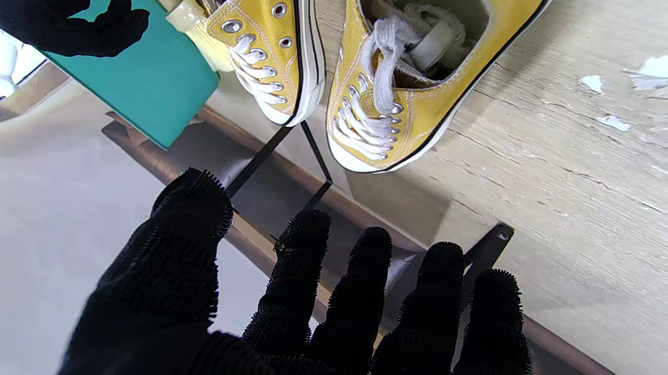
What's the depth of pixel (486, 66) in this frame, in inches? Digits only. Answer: 4.2
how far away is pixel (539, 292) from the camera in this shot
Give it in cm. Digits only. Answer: 31.6
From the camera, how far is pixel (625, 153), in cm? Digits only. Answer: 13.6
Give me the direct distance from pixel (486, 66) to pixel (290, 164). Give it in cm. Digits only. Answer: 53.7
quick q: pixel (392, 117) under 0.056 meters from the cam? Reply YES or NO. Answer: NO.
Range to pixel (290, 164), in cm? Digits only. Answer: 62.5
